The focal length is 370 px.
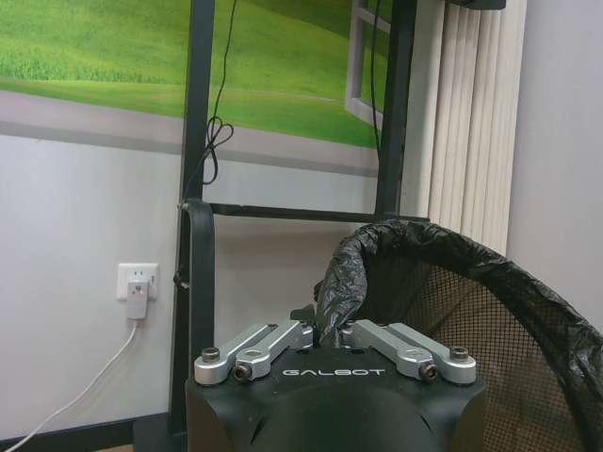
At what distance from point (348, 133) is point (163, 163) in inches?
20.21

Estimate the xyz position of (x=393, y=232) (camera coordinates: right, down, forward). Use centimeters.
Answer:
(6.5, 0.0, 26.7)

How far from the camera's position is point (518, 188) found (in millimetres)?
1178

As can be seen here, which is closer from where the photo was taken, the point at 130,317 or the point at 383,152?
the point at 130,317

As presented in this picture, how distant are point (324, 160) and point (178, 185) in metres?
0.401

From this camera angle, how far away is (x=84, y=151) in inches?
31.04

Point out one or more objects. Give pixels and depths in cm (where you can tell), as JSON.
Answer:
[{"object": "mesh wall", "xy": [471, 325]}, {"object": "wall outlet", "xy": [137, 282], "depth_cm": 83.8}]

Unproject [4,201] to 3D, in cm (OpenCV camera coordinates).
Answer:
(-59.8, -5.9, 73.7)

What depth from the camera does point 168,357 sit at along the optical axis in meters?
0.905

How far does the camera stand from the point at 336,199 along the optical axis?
107.3 centimetres

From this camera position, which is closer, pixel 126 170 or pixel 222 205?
pixel 222 205

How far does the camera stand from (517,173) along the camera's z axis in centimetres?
118.1

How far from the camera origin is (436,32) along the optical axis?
1.004 m

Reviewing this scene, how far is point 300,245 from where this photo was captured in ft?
3.384

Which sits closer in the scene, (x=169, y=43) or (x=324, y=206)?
(x=169, y=43)

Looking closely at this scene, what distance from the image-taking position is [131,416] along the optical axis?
34.68 inches

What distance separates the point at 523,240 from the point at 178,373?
1070mm

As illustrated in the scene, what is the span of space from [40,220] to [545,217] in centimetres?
132.3
